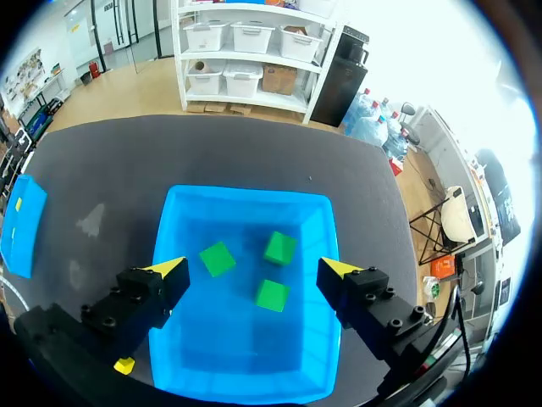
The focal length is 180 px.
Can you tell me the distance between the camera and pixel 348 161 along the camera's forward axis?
0.312m

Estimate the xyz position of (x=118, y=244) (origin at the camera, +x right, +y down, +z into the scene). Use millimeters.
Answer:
(-202, 67, 191)

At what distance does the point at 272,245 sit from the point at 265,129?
0.225m

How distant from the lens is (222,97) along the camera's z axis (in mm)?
1272

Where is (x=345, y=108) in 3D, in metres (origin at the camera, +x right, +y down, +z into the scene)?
(0.738, -0.781, 1.290)

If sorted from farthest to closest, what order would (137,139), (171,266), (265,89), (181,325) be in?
1. (265,89)
2. (137,139)
3. (181,325)
4. (171,266)

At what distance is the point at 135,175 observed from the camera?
24.5cm

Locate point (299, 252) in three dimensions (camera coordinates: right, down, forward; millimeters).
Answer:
(49, 68, 215)

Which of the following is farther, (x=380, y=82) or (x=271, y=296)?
(x=380, y=82)

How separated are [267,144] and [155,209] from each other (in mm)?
210

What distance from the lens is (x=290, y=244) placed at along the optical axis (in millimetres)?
190

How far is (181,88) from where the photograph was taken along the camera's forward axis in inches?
46.42

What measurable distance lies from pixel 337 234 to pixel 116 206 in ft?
1.124

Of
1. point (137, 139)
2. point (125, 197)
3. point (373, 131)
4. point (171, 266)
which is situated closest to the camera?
point (171, 266)

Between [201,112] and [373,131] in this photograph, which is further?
[201,112]

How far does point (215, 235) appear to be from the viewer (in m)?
0.215

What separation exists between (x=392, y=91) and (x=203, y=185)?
234.1 cm

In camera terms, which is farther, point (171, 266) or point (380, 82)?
point (380, 82)

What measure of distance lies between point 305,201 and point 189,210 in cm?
12.8

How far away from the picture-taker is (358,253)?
0.749ft

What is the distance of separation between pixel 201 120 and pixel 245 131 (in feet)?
0.309

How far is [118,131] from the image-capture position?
28.9cm

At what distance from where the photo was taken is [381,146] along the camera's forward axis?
3.465ft
